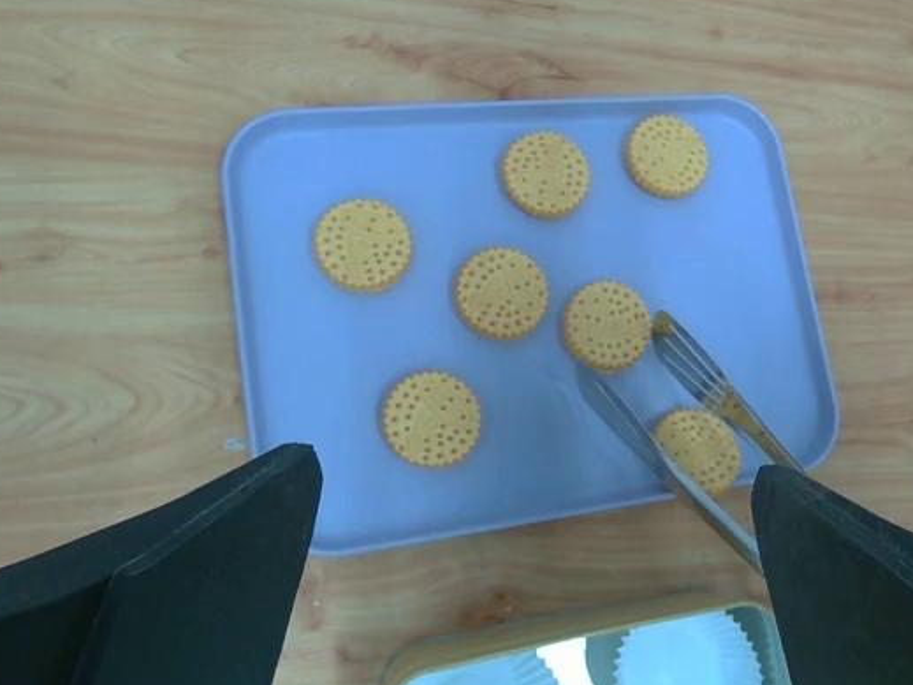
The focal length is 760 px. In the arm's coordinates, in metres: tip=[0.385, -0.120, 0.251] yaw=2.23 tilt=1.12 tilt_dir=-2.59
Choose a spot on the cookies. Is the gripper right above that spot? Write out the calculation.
Cookies: pixel (503, 291)
Spot straight below the gripper: (430, 521)
Gap right in the image ≈ 0.031 m
Gap up in the image ≈ 0.117 m
Image right, in the arm's axes = (cos(yaw), sin(yaw)) = (cos(2.23), sin(2.23)) = (-0.612, 0.790)
Image up, in the arm's axes = (-sin(yaw), cos(yaw)) = (-0.790, -0.612)
Move = gap right * image right + gap up * image up = 0.031 * (-0.612, 0.790) + 0.117 * (-0.790, -0.612) = (-0.111, -0.047) m
Target = tip + move = (0.385, -0.120) + (-0.111, -0.047) = (0.274, -0.167) m
Length of the move = sqrt((-0.111)^2 + (-0.047)^2) = 0.121 m
Lined up (within 0.02 m)? 0.121 >= 0.02, so no
